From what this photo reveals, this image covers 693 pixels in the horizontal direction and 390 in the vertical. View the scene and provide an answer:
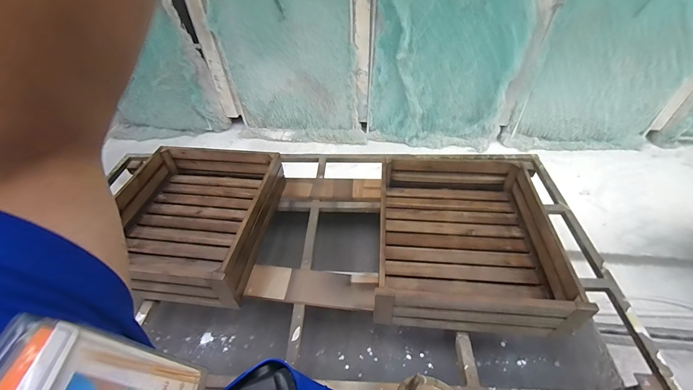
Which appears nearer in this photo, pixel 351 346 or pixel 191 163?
pixel 351 346

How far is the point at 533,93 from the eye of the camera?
2169mm

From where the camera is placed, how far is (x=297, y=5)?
1965mm

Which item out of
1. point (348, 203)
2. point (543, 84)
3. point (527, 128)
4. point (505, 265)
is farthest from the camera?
point (527, 128)

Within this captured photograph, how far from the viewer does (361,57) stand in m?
2.085

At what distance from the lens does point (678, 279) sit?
1.600m

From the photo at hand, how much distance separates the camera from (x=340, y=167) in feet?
7.313

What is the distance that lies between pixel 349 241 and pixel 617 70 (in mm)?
2065

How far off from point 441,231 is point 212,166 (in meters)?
0.939

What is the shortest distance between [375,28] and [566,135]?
1.607 metres

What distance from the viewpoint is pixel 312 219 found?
1.191 metres

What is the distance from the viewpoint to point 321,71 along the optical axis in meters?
2.197

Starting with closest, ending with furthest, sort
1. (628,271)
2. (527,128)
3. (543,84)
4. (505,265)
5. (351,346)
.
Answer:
(505,265) < (351,346) < (628,271) < (543,84) < (527,128)

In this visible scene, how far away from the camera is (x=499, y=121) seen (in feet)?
7.393

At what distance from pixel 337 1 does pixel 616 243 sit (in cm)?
217.4

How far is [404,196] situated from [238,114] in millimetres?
1944

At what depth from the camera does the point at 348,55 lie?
207.6cm

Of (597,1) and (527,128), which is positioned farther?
(527,128)

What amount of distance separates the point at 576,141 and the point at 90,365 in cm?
288.4

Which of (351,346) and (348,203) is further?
(348,203)

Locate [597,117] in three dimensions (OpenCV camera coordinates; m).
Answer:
(1.752, -0.540, 2.160)

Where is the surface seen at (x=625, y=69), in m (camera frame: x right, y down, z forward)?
(1.742, -0.786, 1.933)

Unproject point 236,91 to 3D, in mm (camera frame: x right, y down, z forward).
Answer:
(-860, -807, 2411)
